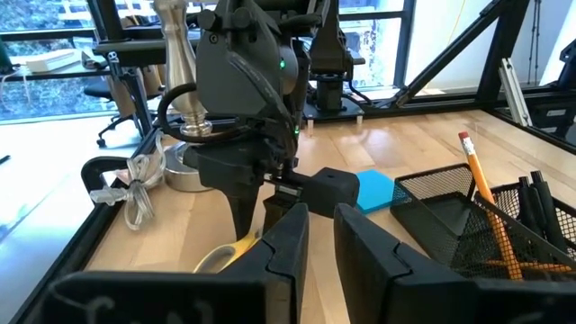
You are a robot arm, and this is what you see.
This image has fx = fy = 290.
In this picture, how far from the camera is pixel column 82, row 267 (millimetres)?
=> 306 millimetres.
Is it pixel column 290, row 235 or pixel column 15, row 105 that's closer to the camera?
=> Pixel column 290, row 235.
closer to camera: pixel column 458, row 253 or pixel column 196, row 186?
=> Pixel column 458, row 253.
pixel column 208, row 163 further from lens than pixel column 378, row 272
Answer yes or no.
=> Yes.
